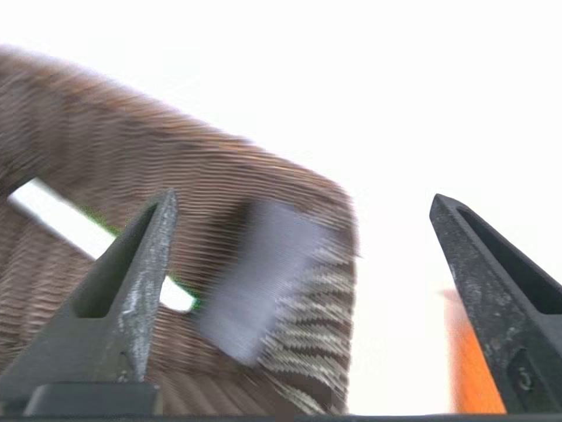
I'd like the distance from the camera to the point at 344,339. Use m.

approx. 0.278 m

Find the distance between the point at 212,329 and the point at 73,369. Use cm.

approx. 22.9 cm

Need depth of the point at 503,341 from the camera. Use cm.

approx. 8.4 cm

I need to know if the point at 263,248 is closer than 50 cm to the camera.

yep

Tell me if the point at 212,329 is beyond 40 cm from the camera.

nope

